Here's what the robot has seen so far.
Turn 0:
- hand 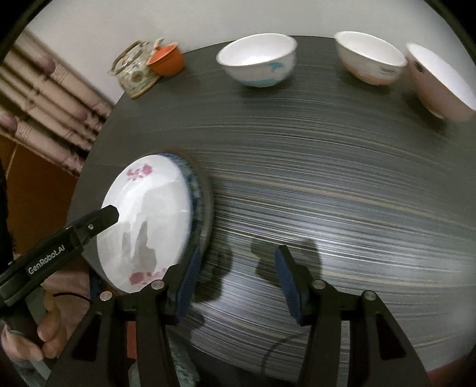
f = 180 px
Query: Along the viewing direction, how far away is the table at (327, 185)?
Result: Looks like 17.0 centimetres.
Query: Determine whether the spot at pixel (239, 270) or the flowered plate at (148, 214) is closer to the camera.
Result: The spot at pixel (239, 270) is nearer the lens.
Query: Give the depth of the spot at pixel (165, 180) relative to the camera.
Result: The camera is 21.2 centimetres from the spot at pixel (165, 180).
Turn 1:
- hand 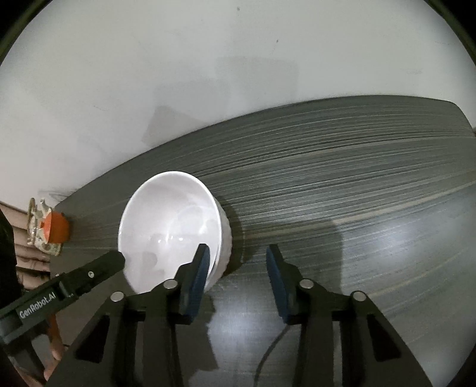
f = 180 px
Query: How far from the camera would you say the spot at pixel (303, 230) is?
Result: 15.4 centimetres.
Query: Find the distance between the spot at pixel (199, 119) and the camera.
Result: Around 21.1 centimetres.
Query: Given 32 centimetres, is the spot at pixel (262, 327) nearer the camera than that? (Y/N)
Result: Y
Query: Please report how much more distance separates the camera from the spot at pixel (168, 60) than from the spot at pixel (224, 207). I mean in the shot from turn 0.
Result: The gap is 9.5 centimetres.
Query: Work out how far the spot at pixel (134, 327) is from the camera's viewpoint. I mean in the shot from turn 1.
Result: Its depth is about 6.3 centimetres.
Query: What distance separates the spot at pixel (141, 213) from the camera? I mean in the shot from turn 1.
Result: That's 16.4 centimetres.
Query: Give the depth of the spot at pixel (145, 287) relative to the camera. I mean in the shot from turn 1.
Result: 14.1 centimetres or so.
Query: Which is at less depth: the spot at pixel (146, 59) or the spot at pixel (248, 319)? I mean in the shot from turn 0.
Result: That's the spot at pixel (248, 319).
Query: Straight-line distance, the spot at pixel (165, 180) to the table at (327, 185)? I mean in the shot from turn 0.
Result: Around 18.3 centimetres.
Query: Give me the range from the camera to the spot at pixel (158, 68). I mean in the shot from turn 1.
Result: Around 13.4 centimetres.
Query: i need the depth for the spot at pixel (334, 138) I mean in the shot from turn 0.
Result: About 18.1 centimetres from the camera.
